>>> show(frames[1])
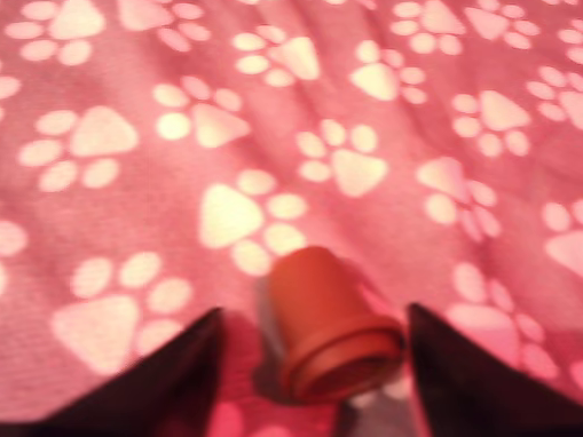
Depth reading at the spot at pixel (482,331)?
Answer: 6 inches.
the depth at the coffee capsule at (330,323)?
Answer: 4 inches.
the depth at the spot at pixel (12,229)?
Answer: 5 inches.
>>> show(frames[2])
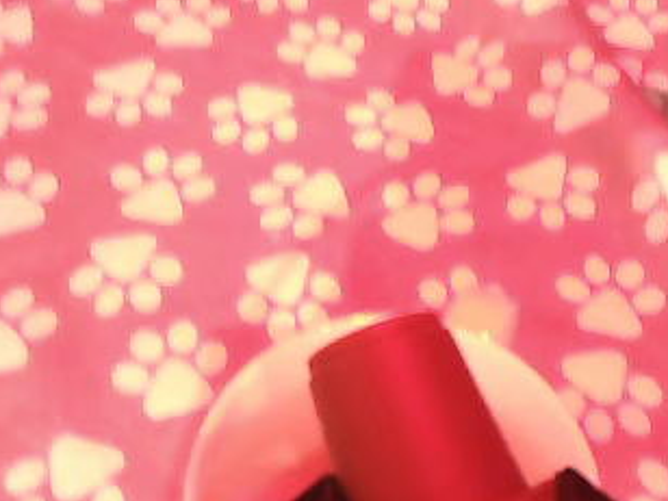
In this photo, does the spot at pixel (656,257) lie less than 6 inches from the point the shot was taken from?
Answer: No.
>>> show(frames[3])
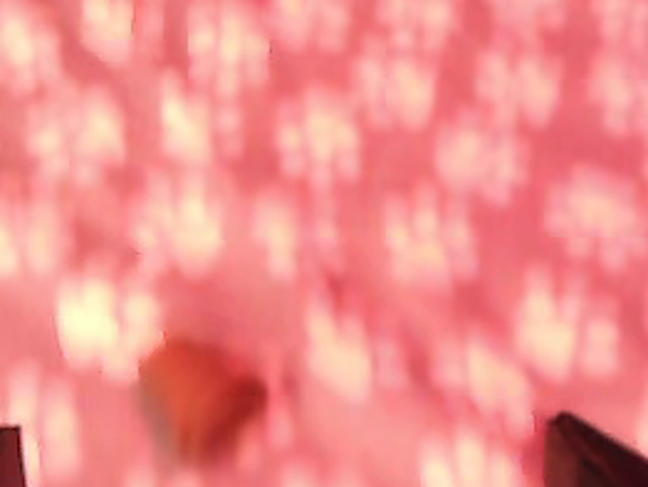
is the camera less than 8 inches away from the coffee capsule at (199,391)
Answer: No.
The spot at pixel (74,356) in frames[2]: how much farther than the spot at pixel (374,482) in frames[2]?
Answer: 7 inches.
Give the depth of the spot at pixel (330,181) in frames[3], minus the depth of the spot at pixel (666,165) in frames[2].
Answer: 2 inches.
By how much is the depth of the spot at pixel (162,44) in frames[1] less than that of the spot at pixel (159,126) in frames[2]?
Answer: 7 inches.
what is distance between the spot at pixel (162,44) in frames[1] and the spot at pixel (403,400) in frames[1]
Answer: 6 inches.
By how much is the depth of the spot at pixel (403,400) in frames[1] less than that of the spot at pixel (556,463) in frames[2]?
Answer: 3 inches.
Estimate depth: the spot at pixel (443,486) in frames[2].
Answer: 5 inches.
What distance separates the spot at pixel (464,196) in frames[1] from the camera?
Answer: 7 inches.
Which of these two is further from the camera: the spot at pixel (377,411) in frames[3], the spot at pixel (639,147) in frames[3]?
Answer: The spot at pixel (639,147) in frames[3].
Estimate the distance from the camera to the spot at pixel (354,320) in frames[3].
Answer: 14 inches.
